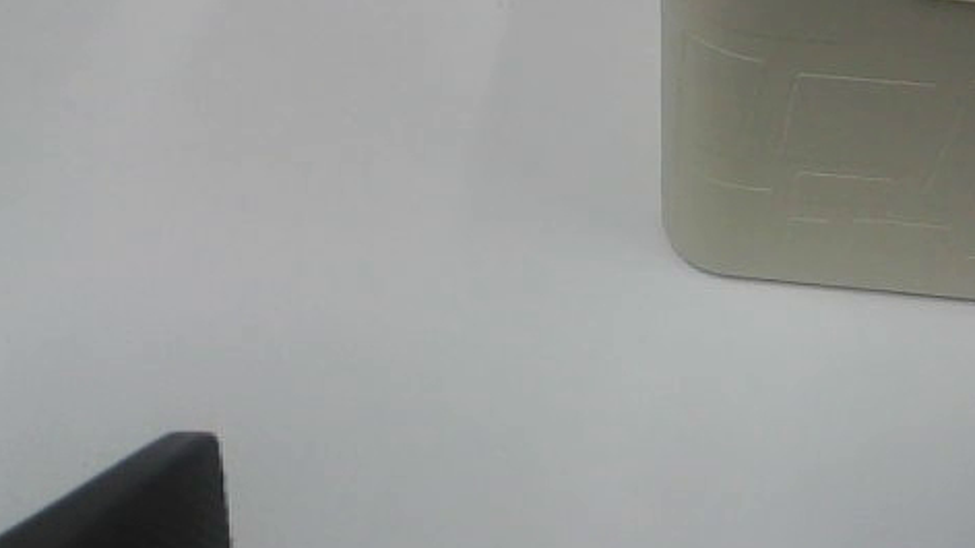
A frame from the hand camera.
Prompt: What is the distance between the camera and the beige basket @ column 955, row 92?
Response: 344 mm.

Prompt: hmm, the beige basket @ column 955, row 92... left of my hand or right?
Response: Right.

